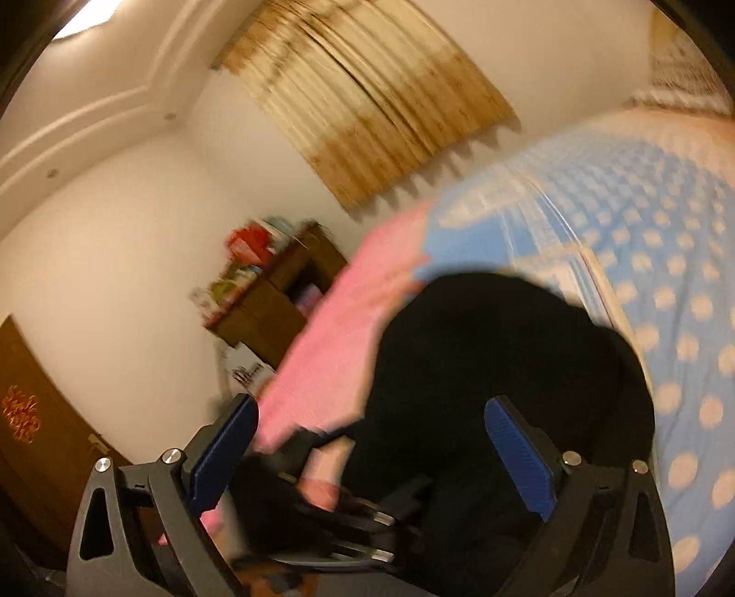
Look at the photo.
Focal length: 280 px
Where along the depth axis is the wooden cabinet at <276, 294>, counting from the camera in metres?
1.83
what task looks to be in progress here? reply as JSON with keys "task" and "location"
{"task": "handling a dark fabric item", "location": "on or beside a bed"}
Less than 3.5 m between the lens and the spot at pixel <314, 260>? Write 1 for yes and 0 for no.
1
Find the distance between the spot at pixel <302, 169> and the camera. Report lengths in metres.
2.01
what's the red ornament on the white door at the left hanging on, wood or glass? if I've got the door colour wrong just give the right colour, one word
Brown
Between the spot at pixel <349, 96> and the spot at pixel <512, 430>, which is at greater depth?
spot at pixel <349, 96>
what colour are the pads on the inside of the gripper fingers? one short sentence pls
The finger pads are blue.
